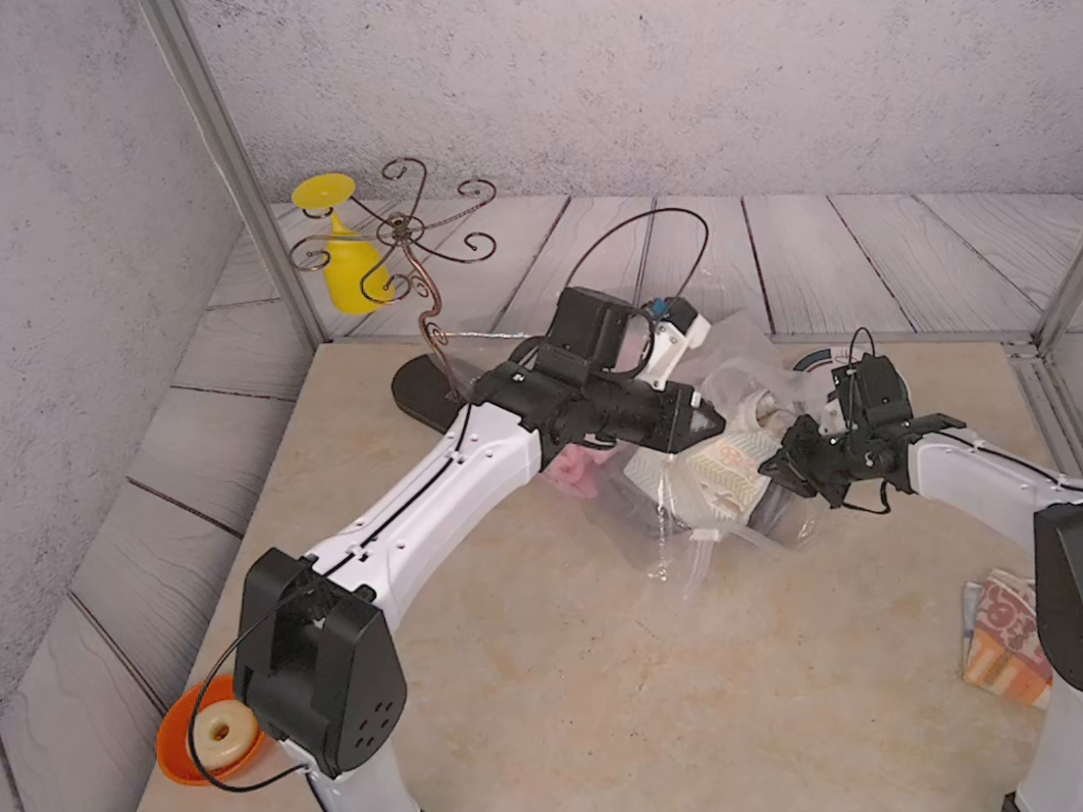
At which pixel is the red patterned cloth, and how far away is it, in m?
(1001, 652), 0.872 m
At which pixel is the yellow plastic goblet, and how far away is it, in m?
(359, 277), 0.850 m
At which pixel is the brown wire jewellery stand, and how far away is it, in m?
(394, 276), 0.857 m
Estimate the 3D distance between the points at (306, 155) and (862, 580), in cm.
91.2
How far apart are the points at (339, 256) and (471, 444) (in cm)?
53.7
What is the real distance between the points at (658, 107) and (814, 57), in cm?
19.9
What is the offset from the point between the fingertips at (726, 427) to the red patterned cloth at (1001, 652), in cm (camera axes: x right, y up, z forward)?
32.1, -25.7, 8.2
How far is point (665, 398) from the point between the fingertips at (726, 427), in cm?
10.3
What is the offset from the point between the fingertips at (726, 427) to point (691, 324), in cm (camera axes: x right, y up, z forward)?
-3.9, 10.1, -4.7
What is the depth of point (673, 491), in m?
0.830
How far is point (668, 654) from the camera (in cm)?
90.4
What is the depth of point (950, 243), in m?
1.146
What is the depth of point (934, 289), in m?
1.213
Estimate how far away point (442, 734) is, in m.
0.847
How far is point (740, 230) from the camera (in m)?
1.126
